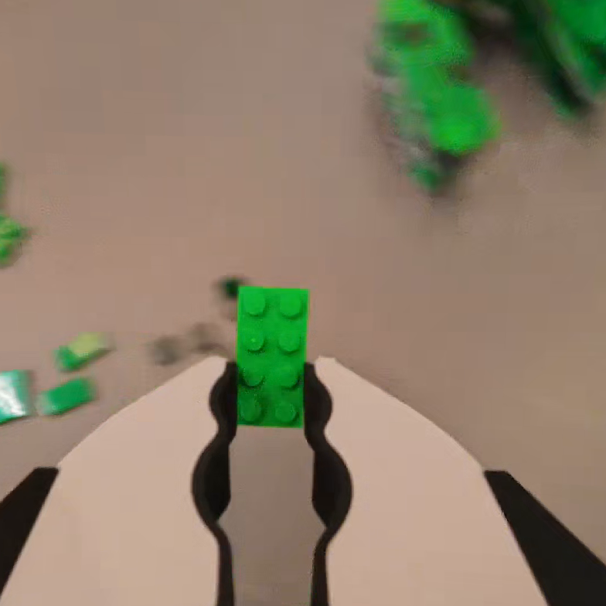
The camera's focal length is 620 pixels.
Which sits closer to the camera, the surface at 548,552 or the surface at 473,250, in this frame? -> the surface at 548,552
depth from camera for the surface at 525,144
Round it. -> 9 in
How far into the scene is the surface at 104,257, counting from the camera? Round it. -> 8 in
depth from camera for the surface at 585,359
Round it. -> 8 in
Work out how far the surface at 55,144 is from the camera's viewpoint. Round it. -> 9 in
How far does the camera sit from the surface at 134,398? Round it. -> 8 in
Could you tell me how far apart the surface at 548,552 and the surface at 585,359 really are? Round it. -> 6 in
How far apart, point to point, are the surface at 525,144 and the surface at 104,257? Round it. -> 6 in
